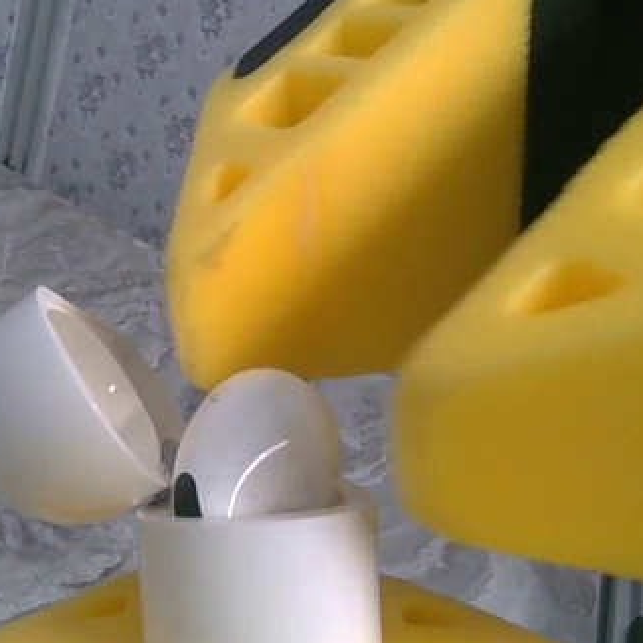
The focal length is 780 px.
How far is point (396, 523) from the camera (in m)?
0.548
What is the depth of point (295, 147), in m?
0.082
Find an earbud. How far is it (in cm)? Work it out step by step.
Location: (258, 452)
Opposite edges: (181, 444), (339, 444)
Size in the image = 339 - 181 = 158 px
True size ~ 1.5 cm
Depth = focal length * true size / size in the image = 780 * 1.5 / 158 = 7.4 cm
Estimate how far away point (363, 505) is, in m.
0.067
